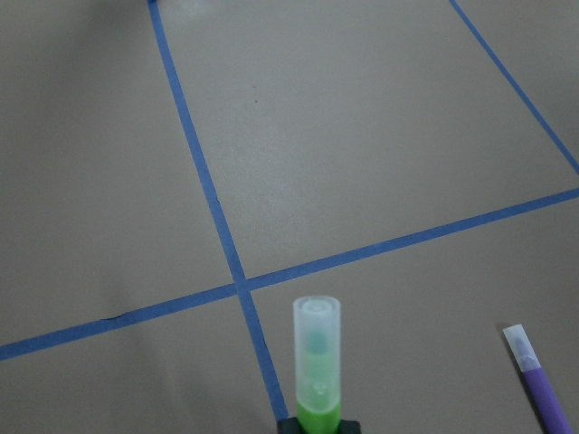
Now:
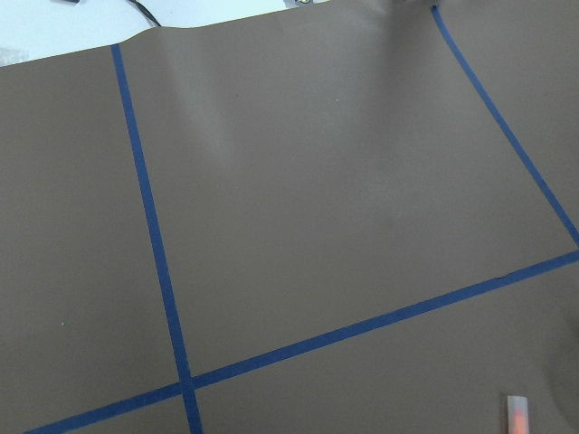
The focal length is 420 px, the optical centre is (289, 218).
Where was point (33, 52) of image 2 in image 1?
out of view
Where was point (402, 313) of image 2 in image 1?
out of view
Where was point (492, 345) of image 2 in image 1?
[67, 413]
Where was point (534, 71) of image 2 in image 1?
[251, 76]
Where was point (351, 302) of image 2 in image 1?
out of view
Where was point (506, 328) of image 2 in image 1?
[96, 388]
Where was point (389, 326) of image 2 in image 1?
out of view
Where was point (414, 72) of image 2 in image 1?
[101, 66]
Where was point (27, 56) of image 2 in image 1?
out of view
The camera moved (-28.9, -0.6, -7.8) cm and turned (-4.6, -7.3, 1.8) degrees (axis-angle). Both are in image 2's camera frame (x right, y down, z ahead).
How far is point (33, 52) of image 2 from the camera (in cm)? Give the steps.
In image 1: out of view, so can't triangulate
Depth by eye ≈ 61.6 cm
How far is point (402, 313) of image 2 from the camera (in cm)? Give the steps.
In image 1: out of view, so can't triangulate
Depth by eye ≈ 38.6 cm
